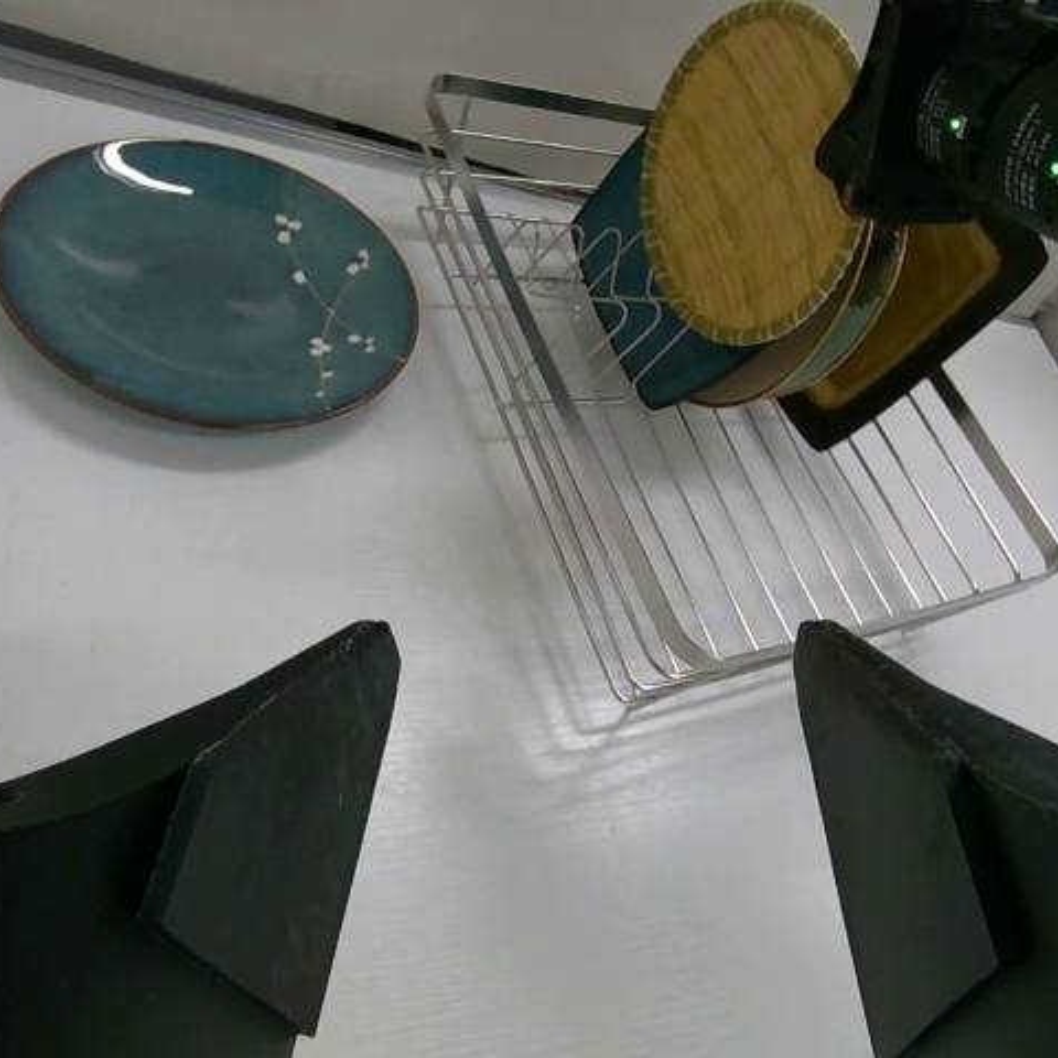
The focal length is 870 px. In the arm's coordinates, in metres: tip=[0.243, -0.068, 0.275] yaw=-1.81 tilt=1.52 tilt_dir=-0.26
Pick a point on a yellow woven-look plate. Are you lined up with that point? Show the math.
Yellow woven-look plate: pixel (748, 232)
Where the gripper would land if lowered straight down: (334, 936)
Error right in the picture ~ 0.137 m
Error up in the picture ~ 0.349 m
Picture right, in the arm's axes = (cos(yaw), sin(yaw)) = (cos(-1.81), sin(-1.81)) = (-0.237, -0.972)
Picture up, in the arm's axes = (-sin(yaw), cos(yaw)) = (0.972, -0.237)
Move = error right * picture right + error up * picture up = 0.137 * (-0.237, -0.972) + 0.349 * (0.972, -0.237) = (0.307, -0.216) m
Goal = tip + move = (0.243, -0.068) + (0.307, -0.216) = (0.550, -0.284) m
Distance to move = sqrt(0.307**2 + (-0.216)**2) = 0.375 m
Lined up (within 0.02 m)? 0.375 >= 0.02, so no
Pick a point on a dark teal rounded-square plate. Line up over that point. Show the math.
Dark teal rounded-square plate: pixel (190, 276)
Where the gripper would land if lowered straight down: (334, 936)
Error right in the picture ~ -0.143 m
Error up in the picture ~ 0.328 m
Picture right, in the arm's axes = (cos(yaw), sin(yaw)) = (cos(-1.81), sin(-1.81)) = (-0.237, -0.972)
Picture up, in the arm's axes = (-sin(yaw), cos(yaw)) = (0.972, -0.237)
Move = error right * picture right + error up * picture up = -0.143 * (-0.237, -0.972) + 0.328 * (0.972, -0.237) = (0.353, 0.061) m
Goal = tip + move = (0.243, -0.068) + (0.353, 0.061) = (0.596, -0.007) m
Distance to move = sqrt(0.353**2 + 0.061**2) = 0.358 m
Lined up to begin with (within 0.02 m)? 0.358 >= 0.02, so no
